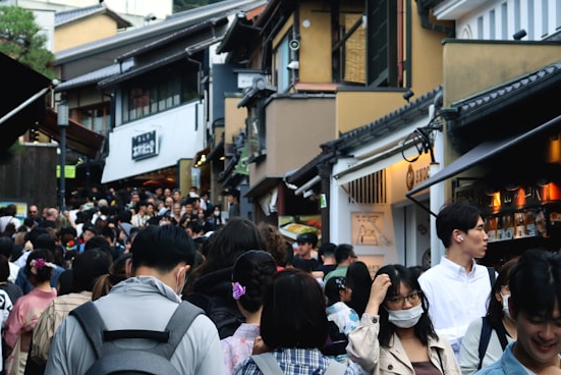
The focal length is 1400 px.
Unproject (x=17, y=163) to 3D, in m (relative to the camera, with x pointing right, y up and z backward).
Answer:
(-9.03, 0.83, -48.71)

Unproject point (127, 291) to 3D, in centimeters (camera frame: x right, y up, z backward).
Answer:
(-65, -44, -602)

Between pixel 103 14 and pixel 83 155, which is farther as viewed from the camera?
pixel 103 14

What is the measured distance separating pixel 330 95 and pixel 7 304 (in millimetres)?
18881

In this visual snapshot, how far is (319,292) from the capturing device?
20.8 feet

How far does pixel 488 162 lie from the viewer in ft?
64.7

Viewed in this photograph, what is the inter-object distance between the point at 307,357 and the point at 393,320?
3.66 feet

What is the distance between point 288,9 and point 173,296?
28.2 m

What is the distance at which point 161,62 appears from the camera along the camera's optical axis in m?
54.7

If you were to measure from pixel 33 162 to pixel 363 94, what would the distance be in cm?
2461

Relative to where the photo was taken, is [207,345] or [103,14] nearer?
[207,345]

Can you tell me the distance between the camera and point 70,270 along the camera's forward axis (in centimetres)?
1079

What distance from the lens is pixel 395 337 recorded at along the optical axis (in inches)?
290

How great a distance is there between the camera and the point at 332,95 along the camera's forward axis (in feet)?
106

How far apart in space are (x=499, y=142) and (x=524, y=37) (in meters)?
4.52

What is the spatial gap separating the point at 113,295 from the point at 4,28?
1753 inches

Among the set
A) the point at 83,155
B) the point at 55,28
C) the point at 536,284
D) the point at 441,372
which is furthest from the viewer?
the point at 55,28

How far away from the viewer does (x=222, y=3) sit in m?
65.3

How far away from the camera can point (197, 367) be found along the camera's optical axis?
5906mm

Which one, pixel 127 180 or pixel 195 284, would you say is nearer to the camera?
pixel 195 284

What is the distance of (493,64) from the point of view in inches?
770

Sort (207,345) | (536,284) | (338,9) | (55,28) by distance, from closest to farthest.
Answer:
(536,284) < (207,345) < (338,9) < (55,28)

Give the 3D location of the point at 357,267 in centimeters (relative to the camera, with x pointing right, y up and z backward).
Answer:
(52, -54, -945)
